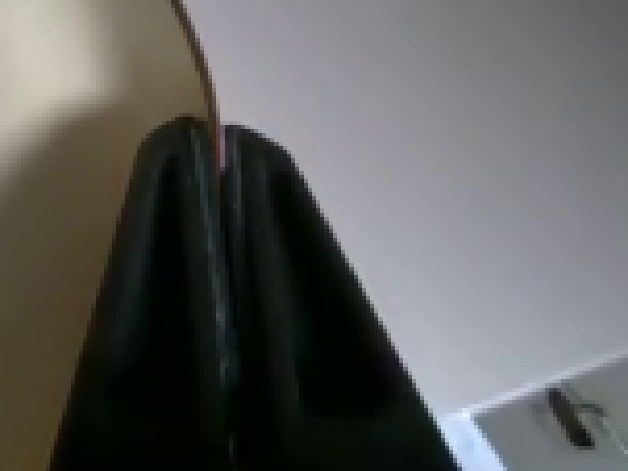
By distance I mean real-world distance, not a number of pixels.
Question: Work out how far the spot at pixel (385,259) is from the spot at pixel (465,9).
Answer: 0.052 meters

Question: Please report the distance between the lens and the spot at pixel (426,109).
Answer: 0.167 meters

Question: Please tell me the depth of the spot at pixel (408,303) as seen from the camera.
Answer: 0.158 meters

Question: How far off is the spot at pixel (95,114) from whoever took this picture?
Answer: 0.146 meters

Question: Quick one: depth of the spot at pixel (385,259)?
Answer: 0.160 meters

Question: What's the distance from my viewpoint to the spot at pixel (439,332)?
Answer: 0.158 meters

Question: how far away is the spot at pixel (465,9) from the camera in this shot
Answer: 0.172 meters

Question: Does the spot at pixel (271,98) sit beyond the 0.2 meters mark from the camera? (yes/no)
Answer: no

